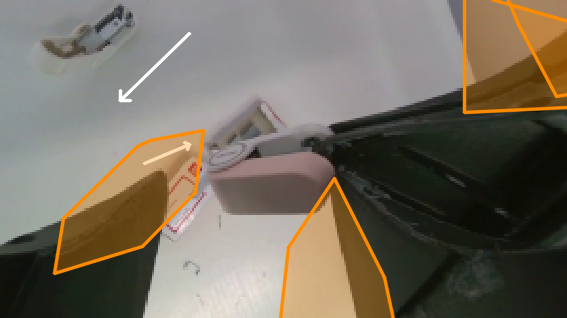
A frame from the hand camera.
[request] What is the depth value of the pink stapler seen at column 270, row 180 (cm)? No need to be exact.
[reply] Close to 13 cm.
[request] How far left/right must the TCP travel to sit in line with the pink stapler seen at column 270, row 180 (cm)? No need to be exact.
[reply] 1 cm right, approximately.
